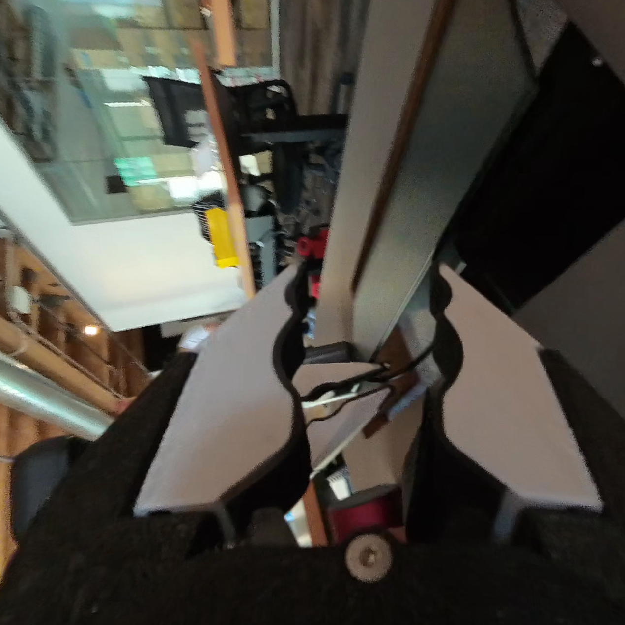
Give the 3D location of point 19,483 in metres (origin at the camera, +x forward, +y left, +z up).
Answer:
(0.191, 0.121, -0.072)

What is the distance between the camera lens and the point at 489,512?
63 millimetres

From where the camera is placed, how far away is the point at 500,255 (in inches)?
5.39

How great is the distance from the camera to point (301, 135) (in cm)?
146.8

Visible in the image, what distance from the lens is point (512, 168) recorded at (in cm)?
12.2

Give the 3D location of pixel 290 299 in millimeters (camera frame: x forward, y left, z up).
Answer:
(113, 5, 4)

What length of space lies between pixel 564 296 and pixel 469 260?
0.050 m

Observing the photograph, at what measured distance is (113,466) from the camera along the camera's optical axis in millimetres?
74

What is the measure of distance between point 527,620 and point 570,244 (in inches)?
3.90

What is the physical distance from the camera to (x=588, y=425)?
0.220 feet

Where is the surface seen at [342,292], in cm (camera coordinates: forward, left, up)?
(36.4, -3.0, 1.9)

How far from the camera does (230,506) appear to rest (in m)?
0.066

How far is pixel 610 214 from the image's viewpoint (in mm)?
92

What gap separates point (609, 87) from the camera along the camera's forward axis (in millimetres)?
85

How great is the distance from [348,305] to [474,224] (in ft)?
0.686

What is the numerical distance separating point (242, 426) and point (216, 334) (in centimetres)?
3.1
